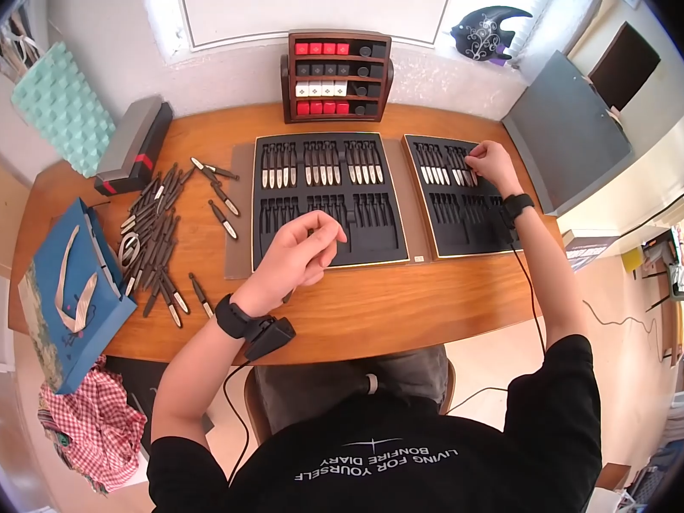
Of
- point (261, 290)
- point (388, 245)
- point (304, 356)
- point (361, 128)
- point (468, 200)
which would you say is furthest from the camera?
point (361, 128)

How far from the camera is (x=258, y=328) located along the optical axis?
0.291 m

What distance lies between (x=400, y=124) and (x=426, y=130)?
55mm

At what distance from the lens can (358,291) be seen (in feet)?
1.235

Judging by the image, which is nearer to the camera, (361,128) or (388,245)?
(388,245)

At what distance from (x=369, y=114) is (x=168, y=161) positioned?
390 mm

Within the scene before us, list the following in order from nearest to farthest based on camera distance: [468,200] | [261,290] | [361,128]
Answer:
[261,290]
[468,200]
[361,128]

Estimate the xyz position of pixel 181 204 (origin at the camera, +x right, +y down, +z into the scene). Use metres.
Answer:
(-0.273, -0.089, 0.383)

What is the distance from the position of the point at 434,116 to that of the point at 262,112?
374 millimetres

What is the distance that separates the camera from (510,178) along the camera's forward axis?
34.8 centimetres

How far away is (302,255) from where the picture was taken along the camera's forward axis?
25.9cm

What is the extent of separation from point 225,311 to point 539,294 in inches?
17.00

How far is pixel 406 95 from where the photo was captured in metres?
0.499

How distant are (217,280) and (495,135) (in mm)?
673

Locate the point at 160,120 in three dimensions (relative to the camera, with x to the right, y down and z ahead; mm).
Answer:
(-363, -277, 384)

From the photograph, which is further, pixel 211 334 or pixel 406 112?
pixel 406 112

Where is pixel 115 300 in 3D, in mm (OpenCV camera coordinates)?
(-328, 66, 274)

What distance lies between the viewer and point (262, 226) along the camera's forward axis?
371 mm

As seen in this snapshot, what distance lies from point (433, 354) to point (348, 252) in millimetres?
351

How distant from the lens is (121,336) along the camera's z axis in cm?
29.9

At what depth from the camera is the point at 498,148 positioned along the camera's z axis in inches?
14.82

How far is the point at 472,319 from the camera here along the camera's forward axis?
0.391m

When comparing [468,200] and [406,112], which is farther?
[406,112]
